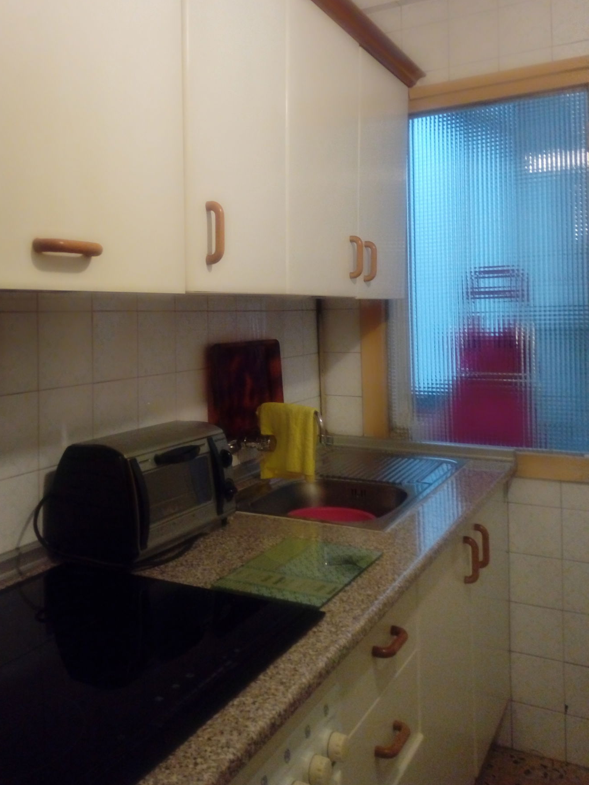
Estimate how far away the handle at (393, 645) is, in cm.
125.3
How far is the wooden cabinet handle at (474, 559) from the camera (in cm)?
177.2
